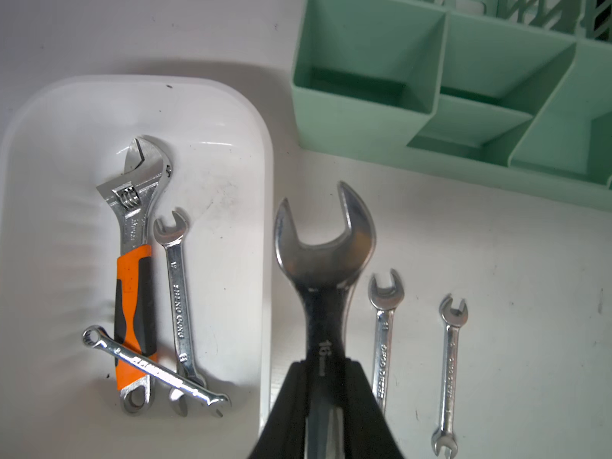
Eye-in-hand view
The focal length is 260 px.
Tell me the distance between the white table at <550, 258> and the shallow white plastic storage box at <212, 119>.
Approx. 31.4 cm.
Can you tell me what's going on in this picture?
A black gripper holds up a metal wrench above a white surface, with more wrenches lying on the surface and in a white tray, and a green compartmented organizer nearby.
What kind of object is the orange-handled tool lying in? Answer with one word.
Tray
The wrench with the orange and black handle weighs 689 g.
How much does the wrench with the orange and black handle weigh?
689 g
